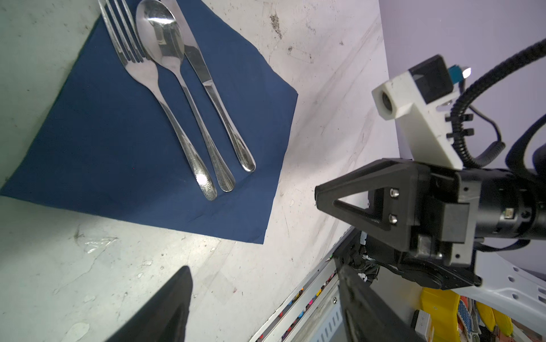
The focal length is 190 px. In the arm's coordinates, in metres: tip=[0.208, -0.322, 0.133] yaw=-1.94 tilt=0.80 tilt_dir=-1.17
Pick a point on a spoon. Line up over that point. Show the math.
Spoon: pixel (158, 29)
Where the gripper would land: (194, 231)
Gap right in the picture: about -0.038 m
Gap up in the picture: about 0.163 m
Picture right, in the arm's axes = (cos(yaw), sin(yaw)) = (cos(-1.94), sin(-1.94)) = (-0.361, -0.933)
Picture up, in the arm's axes = (-sin(yaw), cos(yaw)) = (0.933, -0.361)
Move = gap right * picture right + gap up * picture up = -0.038 * (-0.361, -0.933) + 0.163 * (0.933, -0.361) = (0.166, -0.023) m
Target = tip + move = (0.208, -0.322) + (0.166, -0.023) = (0.374, -0.345) m
Distance to move = sqrt(0.166^2 + (-0.023)^2) = 0.168 m
Lined up before moving (within 0.02 m)? 0.168 >= 0.02, so no
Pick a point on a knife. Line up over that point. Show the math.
Knife: pixel (192, 51)
Where the gripper would land: (194, 231)
Gap right in the picture: about -0.008 m
Gap up in the picture: about 0.161 m
Picture right, in the arm's axes = (cos(yaw), sin(yaw)) = (cos(-1.94), sin(-1.94)) = (-0.361, -0.933)
Picture up, in the arm's axes = (-sin(yaw), cos(yaw)) = (0.933, -0.361)
Move = gap right * picture right + gap up * picture up = -0.008 * (-0.361, -0.933) + 0.161 * (0.933, -0.361) = (0.153, -0.051) m
Target = tip + move = (0.208, -0.322) + (0.153, -0.051) = (0.361, -0.373) m
Distance to move = sqrt(0.153^2 + (-0.051)^2) = 0.161 m
Lined up before moving (within 0.02 m)? 0.161 >= 0.02, so no
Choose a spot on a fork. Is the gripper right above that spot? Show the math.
Fork: pixel (139, 65)
Where the gripper would land: (194, 231)
Gap right in the picture: about -0.050 m
Gap up in the picture: about 0.134 m
Picture right, in the arm's axes = (cos(yaw), sin(yaw)) = (cos(-1.94), sin(-1.94)) = (-0.361, -0.933)
Picture up, in the arm's axes = (-sin(yaw), cos(yaw)) = (0.933, -0.361)
Move = gap right * picture right + gap up * picture up = -0.050 * (-0.361, -0.933) + 0.134 * (0.933, -0.361) = (0.143, -0.002) m
Target = tip + move = (0.208, -0.322) + (0.143, -0.002) = (0.351, -0.324) m
Distance to move = sqrt(0.143^2 + (-0.002)^2) = 0.143 m
Lined up (within 0.02 m)? 0.143 >= 0.02, so no
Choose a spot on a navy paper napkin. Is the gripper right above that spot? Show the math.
Navy paper napkin: pixel (105, 164)
Where the gripper would land: (194, 231)
Gap right in the picture: about -0.068 m
Gap up in the picture: about 0.057 m
Picture right, in the arm's axes = (cos(yaw), sin(yaw)) = (cos(-1.94), sin(-1.94)) = (-0.361, -0.933)
Picture up, in the arm's axes = (-sin(yaw), cos(yaw)) = (0.933, -0.361)
Move = gap right * picture right + gap up * picture up = -0.068 * (-0.361, -0.933) + 0.057 * (0.933, -0.361) = (0.078, 0.043) m
Target = tip + move = (0.208, -0.322) + (0.078, 0.043) = (0.286, -0.279) m
Distance to move = sqrt(0.078^2 + 0.043^2) = 0.089 m
Lined up (within 0.02 m)? 0.089 >= 0.02, so no
